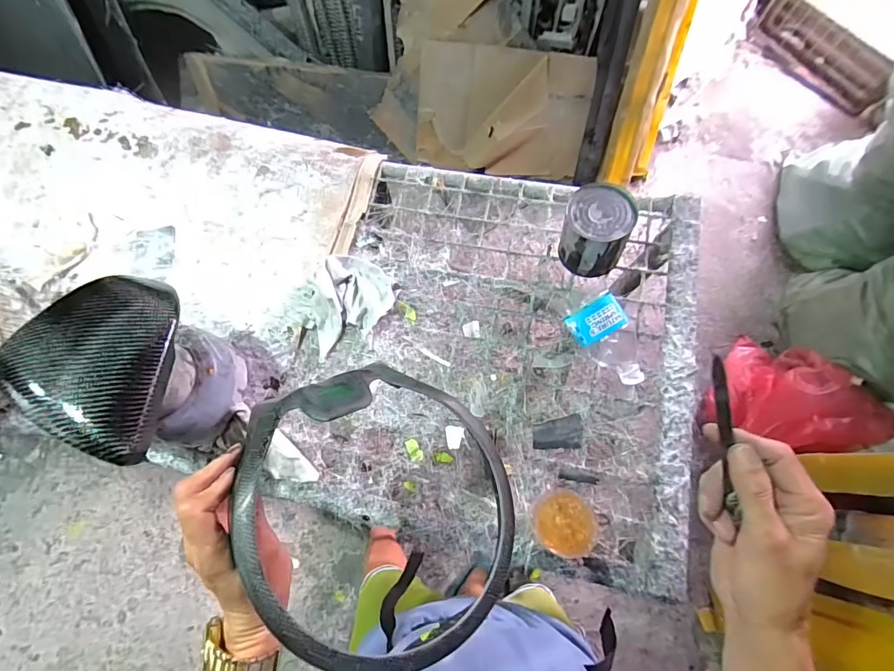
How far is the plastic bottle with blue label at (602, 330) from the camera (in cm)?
64.3
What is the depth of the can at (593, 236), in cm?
67.7
